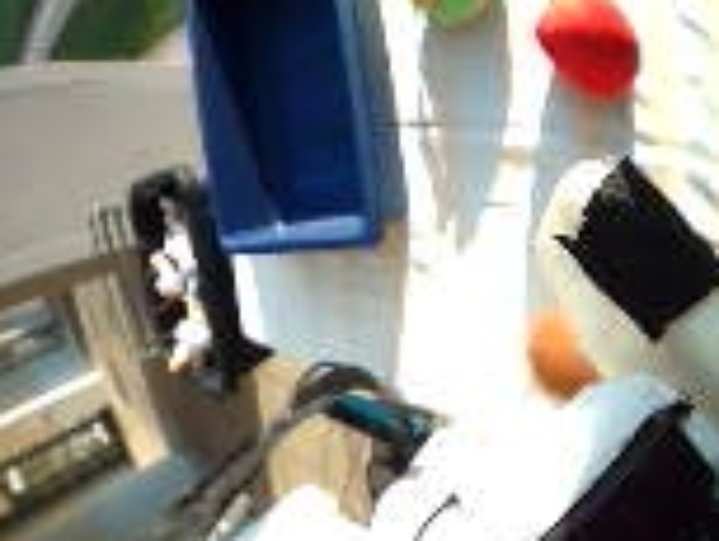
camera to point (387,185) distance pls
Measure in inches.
13.3 in.
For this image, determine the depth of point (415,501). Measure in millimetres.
320 mm.
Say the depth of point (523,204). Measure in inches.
12.4 in.
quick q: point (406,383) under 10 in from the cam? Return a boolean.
False
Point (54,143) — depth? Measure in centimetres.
104.2 cm.
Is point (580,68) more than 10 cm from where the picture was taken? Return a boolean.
True
